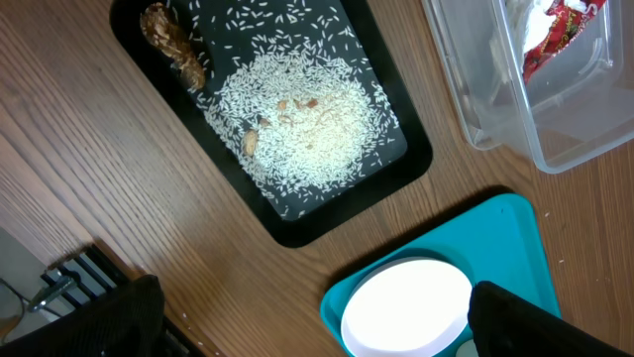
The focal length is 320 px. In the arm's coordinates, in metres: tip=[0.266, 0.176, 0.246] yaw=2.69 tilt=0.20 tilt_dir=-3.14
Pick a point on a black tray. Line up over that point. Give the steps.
Black tray: at (293, 233)
Where the gripper would land: (273, 124)
Offset right in the picture ≈ 0.018 m
Offset up in the picture ≈ -0.127 m
Picture right, in the arm's axes = (cos(yaw), sin(yaw)) = (cos(2.69), sin(2.69)) = (-0.900, 0.436)
Picture up, in the arm's axes = (-sin(yaw), cos(yaw)) = (-0.436, -0.900)
Move = offset right * picture right + offset up * picture up = 0.018 * (-0.900, 0.436) + (-0.127) * (-0.436, -0.900) = (0.039, 0.122) m
Goal = tip + move = (0.266, 0.176) + (0.039, 0.122) = (0.305, 0.298) m
Length of the move = sqrt(0.039^2 + 0.122^2) = 0.128 m
Lined up before the move (within 0.02 m)? 0.128 >= 0.02, so no
